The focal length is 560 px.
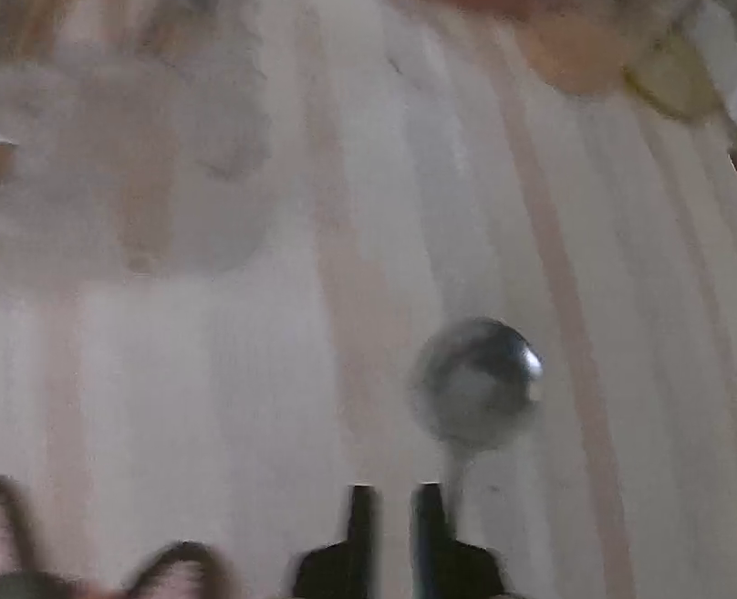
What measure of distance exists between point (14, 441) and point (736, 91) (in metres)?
0.38

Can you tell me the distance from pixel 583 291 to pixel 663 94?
0.14 m

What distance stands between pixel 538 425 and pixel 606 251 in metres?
0.08

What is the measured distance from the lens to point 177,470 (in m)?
0.14

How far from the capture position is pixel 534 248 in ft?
0.65

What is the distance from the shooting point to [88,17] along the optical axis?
0.20 m

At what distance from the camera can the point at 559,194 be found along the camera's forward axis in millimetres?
214

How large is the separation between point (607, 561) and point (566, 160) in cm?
16.1

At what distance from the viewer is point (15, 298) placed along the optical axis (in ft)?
0.49

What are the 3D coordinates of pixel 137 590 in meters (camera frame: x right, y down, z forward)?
(-0.064, 0.077, 0.126)

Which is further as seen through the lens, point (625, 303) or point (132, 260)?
point (625, 303)

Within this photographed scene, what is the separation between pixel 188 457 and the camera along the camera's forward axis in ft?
0.47

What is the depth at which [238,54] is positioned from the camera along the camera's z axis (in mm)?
204

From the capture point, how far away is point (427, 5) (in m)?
0.24

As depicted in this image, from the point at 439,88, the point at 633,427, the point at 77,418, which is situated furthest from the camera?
the point at 439,88

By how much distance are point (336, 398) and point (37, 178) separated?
12.8cm

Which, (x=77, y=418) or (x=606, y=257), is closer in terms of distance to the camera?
(x=77, y=418)

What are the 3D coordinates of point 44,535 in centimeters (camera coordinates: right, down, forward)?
(-9.2, 6.3, 12.6)

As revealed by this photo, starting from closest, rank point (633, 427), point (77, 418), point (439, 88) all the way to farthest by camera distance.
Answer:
point (77, 418) < point (633, 427) < point (439, 88)

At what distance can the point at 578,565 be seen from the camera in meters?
0.15

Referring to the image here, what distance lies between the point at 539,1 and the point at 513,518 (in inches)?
9.31

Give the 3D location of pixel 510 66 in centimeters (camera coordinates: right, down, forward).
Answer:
(6.5, -11.1, 23.9)

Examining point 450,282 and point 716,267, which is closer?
point 450,282
